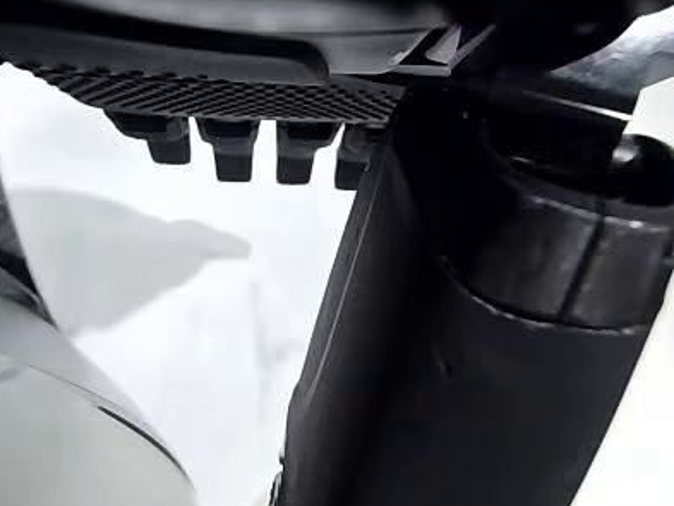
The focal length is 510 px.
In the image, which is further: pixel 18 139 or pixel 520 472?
pixel 18 139

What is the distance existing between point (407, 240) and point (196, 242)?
0.253 metres

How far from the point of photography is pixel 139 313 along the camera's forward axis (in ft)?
0.875

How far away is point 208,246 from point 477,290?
0.855 feet

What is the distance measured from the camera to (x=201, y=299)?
0.287 metres

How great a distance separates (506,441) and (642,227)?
0.025 meters

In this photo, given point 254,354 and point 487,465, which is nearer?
point 487,465

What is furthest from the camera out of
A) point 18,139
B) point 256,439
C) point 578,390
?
point 256,439

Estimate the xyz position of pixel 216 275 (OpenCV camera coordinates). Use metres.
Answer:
(-0.071, 0.014, 0.294)

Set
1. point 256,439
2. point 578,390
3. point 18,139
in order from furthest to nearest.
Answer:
1. point 256,439
2. point 18,139
3. point 578,390

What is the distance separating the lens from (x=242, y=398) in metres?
0.288

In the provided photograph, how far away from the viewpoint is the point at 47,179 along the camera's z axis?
0.253 metres

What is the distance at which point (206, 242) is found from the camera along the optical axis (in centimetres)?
29.4

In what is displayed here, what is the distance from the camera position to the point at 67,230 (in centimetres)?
25.4

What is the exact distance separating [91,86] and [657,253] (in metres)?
0.077

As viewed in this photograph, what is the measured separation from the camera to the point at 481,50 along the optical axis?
0.057 m

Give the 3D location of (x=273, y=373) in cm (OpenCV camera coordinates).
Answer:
(-3.9, 7.2, 30.1)

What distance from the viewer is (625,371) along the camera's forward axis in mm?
52

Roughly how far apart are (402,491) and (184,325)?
0.783 feet

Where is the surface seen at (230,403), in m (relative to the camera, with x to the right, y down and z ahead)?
(-0.061, 0.086, 0.284)

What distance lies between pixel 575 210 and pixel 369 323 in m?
0.024

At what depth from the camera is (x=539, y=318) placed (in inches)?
1.96

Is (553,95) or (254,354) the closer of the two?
(553,95)
